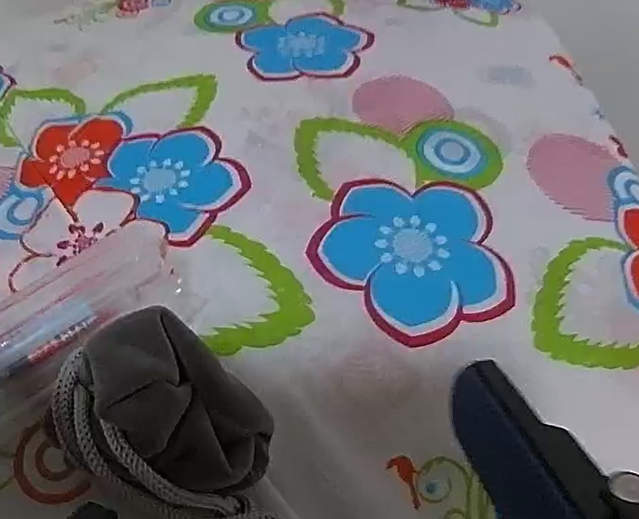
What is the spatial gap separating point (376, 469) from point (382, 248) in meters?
0.09

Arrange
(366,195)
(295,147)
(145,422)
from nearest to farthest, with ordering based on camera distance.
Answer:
(145,422), (366,195), (295,147)

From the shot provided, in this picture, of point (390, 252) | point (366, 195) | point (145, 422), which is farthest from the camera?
point (366, 195)

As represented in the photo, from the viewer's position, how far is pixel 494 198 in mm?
242

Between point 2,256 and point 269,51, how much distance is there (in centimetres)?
19.5

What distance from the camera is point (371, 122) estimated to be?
0.909 ft

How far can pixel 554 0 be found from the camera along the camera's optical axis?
1.735 feet

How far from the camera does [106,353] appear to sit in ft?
0.41

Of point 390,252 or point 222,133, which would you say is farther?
point 222,133

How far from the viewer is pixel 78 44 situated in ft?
1.11

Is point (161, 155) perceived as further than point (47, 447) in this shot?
Yes

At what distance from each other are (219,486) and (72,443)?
1.59 inches

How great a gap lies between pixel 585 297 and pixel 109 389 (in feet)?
0.57

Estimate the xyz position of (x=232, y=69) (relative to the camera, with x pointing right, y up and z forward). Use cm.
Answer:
(-4.8, 10.7, 31.0)

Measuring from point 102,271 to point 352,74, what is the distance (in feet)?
0.61

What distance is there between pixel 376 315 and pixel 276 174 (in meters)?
0.09

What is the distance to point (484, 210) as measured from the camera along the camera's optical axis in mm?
237

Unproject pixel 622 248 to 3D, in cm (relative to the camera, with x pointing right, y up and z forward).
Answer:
(13.1, 0.2, 22.3)

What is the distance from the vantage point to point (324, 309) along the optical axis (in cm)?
20.2

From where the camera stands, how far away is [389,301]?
20.4cm

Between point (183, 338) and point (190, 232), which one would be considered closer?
point (183, 338)

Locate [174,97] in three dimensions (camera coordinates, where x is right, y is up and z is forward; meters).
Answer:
(-0.076, 0.086, 0.292)

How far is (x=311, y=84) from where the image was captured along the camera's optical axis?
299mm
